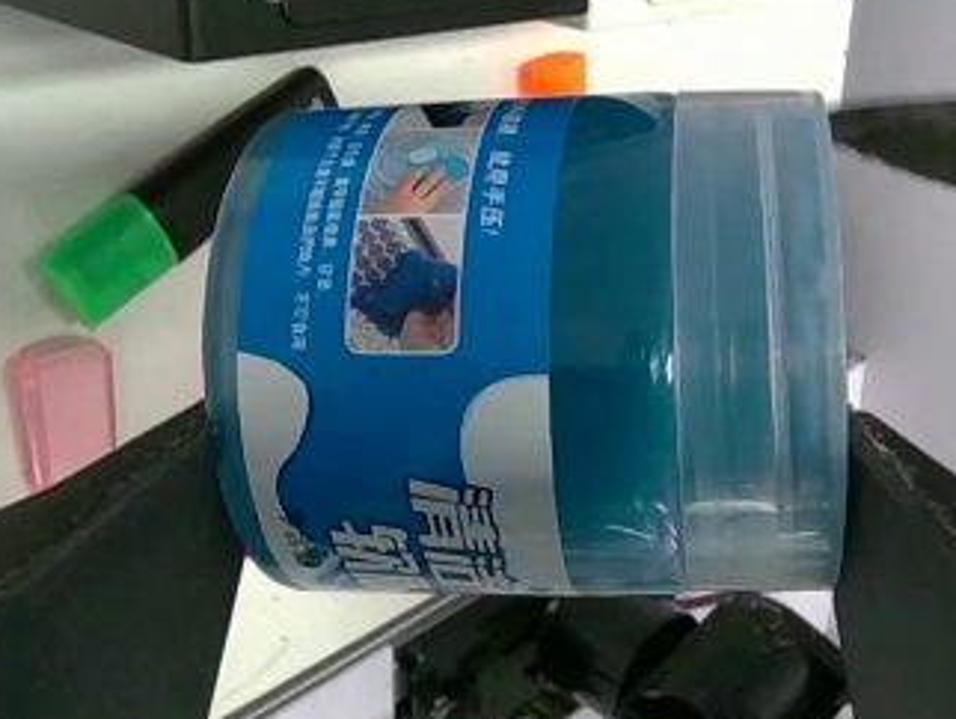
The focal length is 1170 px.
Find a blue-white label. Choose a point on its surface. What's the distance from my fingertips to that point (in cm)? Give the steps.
Where the fingertips would meet: at (535, 430), depth ≈ 14.9 cm
Blue-white label: at (512, 319), depth ≈ 12.4 cm
Ahead = object depth - fingertip depth = 12.4 - 14.9 = -2.5 cm
Right of the fingertips ≈ -0.2 cm
Down from the fingertips ≈ -1.5 cm
Total distance = sqrt(ahead^2 + right^2 + down^2) = sqrt((-2.5)^2 + (-0.2)^2 + (-1.5)^2) = 2.9 cm
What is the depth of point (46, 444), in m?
0.337
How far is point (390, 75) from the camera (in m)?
0.406
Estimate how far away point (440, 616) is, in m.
0.515
